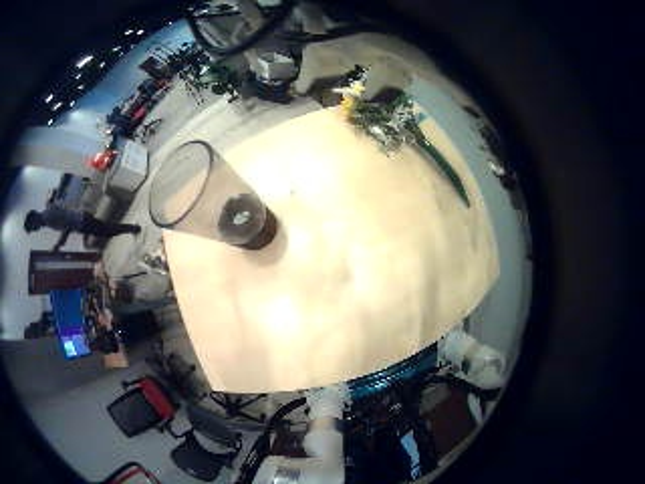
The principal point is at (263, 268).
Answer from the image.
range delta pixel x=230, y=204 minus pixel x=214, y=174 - 4.3 cm
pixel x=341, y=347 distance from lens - 31.3 cm
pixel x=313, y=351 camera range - 33.6 cm
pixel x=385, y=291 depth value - 28.1 cm
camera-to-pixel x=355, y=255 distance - 30.6 cm
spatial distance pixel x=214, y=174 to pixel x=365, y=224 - 32.8 cm
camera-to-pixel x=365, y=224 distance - 29.7 cm
